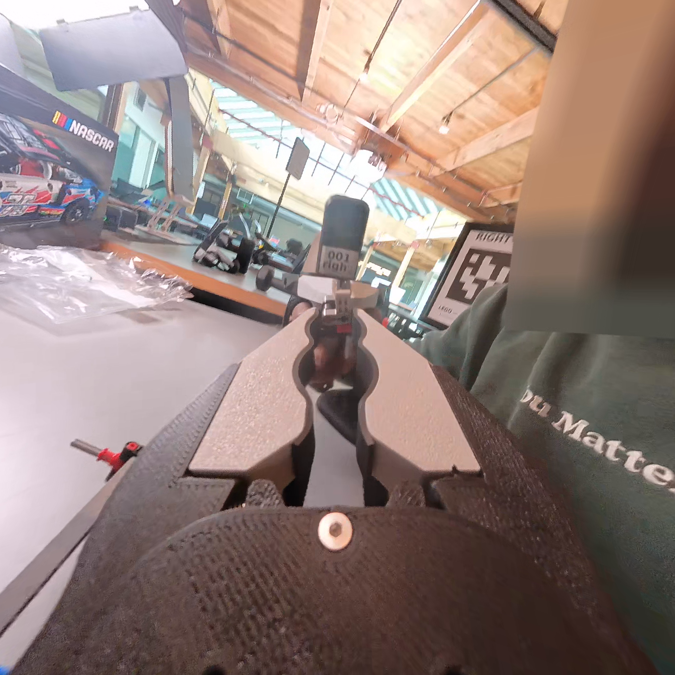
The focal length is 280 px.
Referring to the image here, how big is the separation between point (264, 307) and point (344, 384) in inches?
12.01

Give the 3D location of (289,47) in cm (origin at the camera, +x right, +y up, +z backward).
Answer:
(-63.9, 388.2, -379.7)

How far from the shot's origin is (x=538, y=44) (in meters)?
2.224

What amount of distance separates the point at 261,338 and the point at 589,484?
1.693ft

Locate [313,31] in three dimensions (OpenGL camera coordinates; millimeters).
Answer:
(-290, 3687, -3416)

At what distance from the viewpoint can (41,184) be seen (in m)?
0.428

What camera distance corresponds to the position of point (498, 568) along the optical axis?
46 mm

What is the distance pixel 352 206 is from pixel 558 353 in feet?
0.761

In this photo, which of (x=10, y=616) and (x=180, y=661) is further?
(x=10, y=616)

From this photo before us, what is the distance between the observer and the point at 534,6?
227.2cm

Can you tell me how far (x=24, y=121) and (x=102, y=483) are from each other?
0.518m

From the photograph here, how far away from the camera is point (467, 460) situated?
0.066 metres

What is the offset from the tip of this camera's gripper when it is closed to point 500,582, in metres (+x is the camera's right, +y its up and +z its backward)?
(0.025, -0.053, 0.108)

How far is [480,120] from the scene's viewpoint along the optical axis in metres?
3.767

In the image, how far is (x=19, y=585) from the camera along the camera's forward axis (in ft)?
0.330

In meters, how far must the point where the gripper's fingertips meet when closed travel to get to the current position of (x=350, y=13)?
4.472

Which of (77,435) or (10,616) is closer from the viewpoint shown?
(10,616)

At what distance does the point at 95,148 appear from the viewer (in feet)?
1.573

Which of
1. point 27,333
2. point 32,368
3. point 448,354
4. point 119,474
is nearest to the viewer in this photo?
point 119,474

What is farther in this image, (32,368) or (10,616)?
(32,368)

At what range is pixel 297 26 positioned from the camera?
344.2cm

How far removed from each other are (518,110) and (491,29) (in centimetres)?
107.6

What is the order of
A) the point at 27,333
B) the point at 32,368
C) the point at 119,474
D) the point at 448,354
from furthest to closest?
the point at 448,354 → the point at 27,333 → the point at 32,368 → the point at 119,474

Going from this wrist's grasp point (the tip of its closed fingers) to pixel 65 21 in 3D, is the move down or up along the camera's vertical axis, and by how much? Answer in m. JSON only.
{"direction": "up", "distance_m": 0.454}

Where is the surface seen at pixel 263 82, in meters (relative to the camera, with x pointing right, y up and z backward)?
(-1.146, 3.924, -4.363)

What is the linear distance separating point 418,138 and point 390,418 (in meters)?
5.762

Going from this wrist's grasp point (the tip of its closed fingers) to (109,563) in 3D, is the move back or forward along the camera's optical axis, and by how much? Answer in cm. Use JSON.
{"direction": "back", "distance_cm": 10.4}
